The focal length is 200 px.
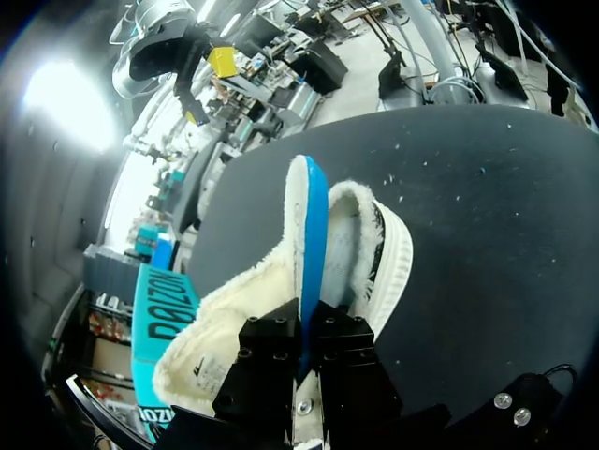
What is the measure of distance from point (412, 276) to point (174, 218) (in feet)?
5.315

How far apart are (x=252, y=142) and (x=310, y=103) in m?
1.256

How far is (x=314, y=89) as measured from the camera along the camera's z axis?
175.0 cm

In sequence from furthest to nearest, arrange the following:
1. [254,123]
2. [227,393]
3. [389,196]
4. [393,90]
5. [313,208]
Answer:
[254,123] → [393,90] → [389,196] → [313,208] → [227,393]

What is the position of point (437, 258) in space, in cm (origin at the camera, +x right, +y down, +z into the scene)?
(9.2, 1.8, 11.8)

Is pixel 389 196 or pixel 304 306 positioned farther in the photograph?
pixel 389 196

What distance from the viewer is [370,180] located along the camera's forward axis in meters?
0.181

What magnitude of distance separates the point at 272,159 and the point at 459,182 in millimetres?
305

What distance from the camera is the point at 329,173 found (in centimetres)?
22.3

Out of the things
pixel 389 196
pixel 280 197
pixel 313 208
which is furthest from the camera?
pixel 280 197

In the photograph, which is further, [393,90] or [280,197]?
[393,90]

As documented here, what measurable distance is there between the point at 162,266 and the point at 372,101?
198.3 cm

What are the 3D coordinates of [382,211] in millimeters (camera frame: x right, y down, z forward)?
(49, -14, 125)

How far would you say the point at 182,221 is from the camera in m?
1.006

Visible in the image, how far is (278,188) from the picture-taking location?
0.291 metres

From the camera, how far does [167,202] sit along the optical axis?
1644 millimetres

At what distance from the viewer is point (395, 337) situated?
120 millimetres

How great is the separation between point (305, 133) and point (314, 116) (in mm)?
1807

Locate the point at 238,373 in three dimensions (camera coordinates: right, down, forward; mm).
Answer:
(-26, 53, 57)

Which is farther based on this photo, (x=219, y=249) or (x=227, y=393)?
(x=219, y=249)

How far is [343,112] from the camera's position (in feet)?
4.850

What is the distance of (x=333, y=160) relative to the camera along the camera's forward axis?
226 millimetres

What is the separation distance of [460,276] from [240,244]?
309 millimetres
